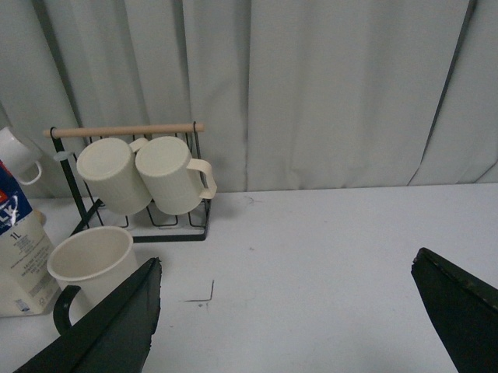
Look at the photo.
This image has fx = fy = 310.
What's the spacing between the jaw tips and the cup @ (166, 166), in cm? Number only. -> 33.8
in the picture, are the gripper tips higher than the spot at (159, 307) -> yes
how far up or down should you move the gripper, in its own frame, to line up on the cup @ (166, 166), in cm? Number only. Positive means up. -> -11.0
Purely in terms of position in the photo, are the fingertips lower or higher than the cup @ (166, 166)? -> lower
